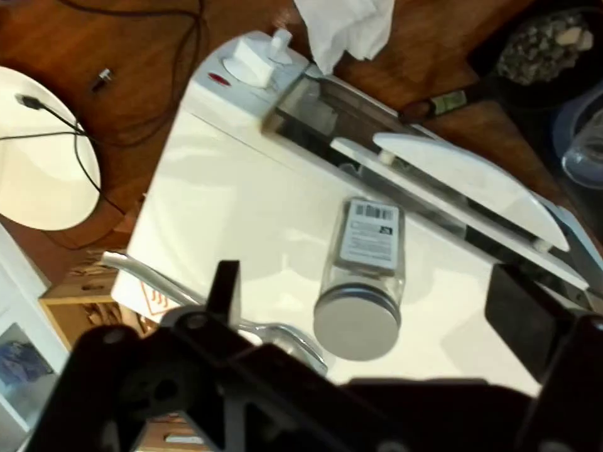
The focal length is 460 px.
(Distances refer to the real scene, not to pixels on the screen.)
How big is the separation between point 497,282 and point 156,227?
10.45 inches

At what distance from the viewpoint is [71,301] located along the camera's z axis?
1.761ft

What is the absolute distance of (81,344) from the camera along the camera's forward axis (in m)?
0.10

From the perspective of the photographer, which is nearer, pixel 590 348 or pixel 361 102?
pixel 590 348

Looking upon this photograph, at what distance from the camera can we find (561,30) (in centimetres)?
38.7

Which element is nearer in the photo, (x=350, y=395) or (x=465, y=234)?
(x=350, y=395)

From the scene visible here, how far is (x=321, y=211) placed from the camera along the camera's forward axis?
1.053 feet

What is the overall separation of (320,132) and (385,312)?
129 mm

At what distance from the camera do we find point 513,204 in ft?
0.98

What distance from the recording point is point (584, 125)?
41.8 centimetres

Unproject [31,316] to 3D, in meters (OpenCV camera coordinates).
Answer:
(-1.093, 0.365, 1.808)

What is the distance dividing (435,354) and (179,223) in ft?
0.74

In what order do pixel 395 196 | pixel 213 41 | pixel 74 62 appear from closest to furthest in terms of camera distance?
pixel 395 196
pixel 213 41
pixel 74 62

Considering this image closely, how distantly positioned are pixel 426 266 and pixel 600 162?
0.667 feet

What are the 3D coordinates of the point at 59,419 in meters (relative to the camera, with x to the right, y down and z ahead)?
(-0.043, 0.035, 0.080)

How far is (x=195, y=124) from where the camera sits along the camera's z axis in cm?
30.5

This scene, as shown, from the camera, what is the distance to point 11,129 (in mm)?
565

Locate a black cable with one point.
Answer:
[31, 102]
